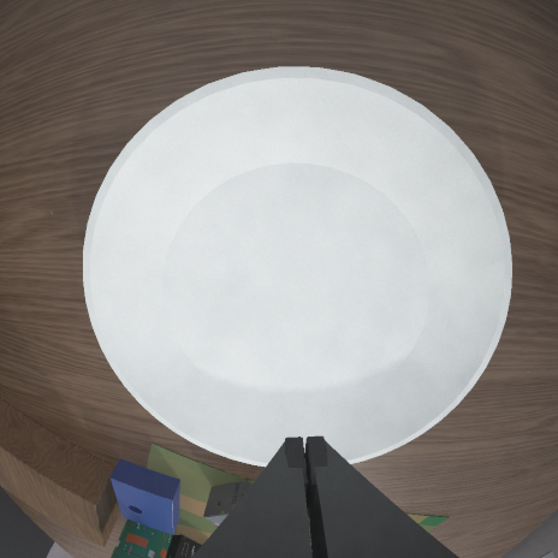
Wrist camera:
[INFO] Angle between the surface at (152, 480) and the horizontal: 90 deg
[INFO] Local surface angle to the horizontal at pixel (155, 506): 0 deg
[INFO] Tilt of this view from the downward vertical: 21 deg
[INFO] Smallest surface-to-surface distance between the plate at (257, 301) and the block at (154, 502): 8 centimetres
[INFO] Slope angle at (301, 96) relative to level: 32 deg
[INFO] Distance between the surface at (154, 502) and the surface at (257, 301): 20 centimetres
